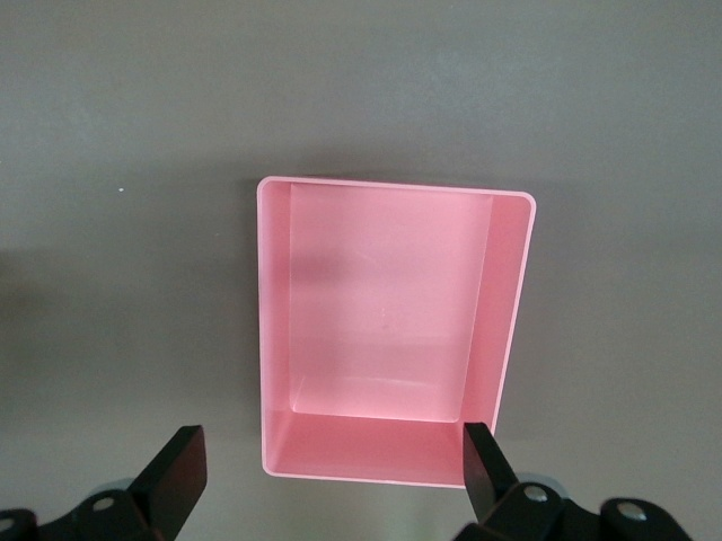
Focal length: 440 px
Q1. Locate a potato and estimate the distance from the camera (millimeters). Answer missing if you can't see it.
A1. missing

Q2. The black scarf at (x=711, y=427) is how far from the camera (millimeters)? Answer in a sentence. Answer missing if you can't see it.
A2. missing

